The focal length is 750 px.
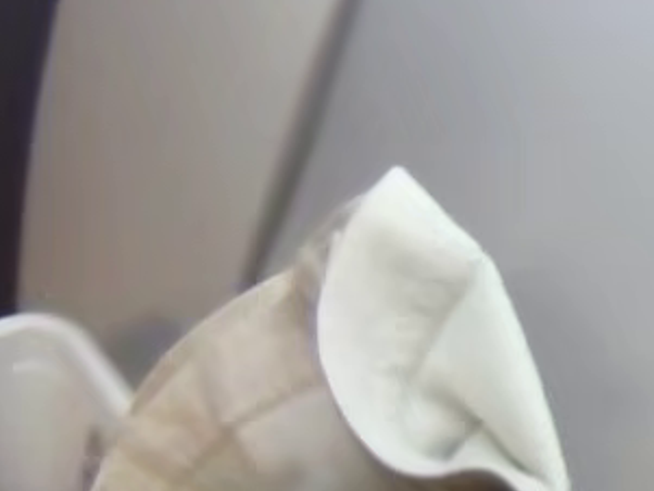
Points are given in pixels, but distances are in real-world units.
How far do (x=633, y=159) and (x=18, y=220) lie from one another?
104.3 centimetres

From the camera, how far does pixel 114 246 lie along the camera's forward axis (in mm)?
997

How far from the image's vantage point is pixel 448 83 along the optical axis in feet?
1.934

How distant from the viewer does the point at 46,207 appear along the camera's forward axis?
3.707ft

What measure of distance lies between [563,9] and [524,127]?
9.4 centimetres

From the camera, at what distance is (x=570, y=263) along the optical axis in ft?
1.743

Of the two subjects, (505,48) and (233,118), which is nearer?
(505,48)

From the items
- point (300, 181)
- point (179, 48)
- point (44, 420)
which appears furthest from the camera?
point (179, 48)

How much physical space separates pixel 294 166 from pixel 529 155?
25.7 centimetres

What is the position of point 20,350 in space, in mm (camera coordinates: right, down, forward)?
(-277, 83, 623)

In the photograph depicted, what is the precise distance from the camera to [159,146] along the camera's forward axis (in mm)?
886

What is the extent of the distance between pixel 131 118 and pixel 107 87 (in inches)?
2.97

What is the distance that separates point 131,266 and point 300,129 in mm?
369

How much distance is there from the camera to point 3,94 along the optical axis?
1.079 m

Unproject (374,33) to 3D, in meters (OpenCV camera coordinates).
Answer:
(0.035, -0.184, 0.637)

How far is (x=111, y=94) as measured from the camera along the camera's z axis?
37.58 inches

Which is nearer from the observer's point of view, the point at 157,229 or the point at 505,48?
the point at 505,48

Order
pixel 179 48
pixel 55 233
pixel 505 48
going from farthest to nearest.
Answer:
1. pixel 55 233
2. pixel 179 48
3. pixel 505 48

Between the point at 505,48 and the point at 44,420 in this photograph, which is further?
the point at 44,420

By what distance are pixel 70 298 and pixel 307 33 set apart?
62.6 cm

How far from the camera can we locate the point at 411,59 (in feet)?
2.010

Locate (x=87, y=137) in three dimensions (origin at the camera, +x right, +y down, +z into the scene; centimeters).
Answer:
(-34.1, -15.2, 101.1)

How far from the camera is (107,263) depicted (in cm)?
101.4
